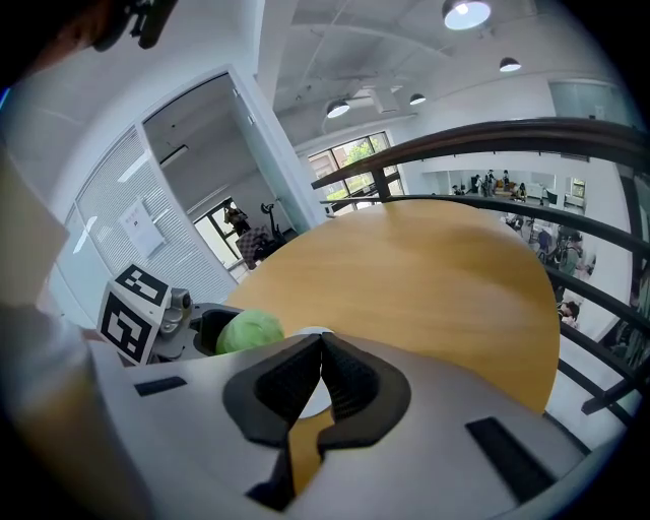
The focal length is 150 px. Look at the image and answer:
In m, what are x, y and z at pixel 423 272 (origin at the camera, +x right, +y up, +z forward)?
(0.196, -0.031, 0.274)

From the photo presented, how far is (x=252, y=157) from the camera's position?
10.721 feet

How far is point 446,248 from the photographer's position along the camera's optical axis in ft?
0.950

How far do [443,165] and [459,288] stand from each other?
6.804 meters

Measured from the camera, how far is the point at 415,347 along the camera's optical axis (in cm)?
17.4

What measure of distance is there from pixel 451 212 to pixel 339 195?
198.93 inches

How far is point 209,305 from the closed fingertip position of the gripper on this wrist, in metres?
0.190

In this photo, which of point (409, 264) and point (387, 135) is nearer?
point (409, 264)

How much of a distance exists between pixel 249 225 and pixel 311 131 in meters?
3.060

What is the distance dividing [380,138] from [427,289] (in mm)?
7036

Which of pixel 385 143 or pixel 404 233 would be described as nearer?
pixel 404 233

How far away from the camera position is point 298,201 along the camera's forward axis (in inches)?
52.29

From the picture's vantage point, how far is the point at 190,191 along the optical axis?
9.454ft

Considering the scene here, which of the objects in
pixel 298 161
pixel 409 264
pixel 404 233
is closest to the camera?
pixel 409 264

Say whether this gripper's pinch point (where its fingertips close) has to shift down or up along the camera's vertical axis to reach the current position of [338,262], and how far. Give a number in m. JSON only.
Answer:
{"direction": "up", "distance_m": 0.037}

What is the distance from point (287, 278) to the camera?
517mm

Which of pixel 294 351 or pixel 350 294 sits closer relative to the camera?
pixel 294 351

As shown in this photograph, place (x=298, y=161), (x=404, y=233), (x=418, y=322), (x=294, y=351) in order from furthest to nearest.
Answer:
(x=298, y=161) > (x=404, y=233) > (x=418, y=322) > (x=294, y=351)

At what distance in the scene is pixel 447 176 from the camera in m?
4.380

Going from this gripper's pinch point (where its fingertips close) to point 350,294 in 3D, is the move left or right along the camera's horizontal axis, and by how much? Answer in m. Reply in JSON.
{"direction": "right", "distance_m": 0.064}

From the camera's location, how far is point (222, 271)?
1240 millimetres

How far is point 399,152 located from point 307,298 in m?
0.633

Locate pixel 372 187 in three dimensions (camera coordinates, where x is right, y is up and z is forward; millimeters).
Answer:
(1747, 2568, 5211)

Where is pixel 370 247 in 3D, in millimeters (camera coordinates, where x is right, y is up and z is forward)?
(135, 30, 443)

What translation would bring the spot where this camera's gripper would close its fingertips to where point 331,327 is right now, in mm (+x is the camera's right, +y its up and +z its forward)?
(20, -79, 165)

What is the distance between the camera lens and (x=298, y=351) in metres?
0.076

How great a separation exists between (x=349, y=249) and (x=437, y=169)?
21.946 ft
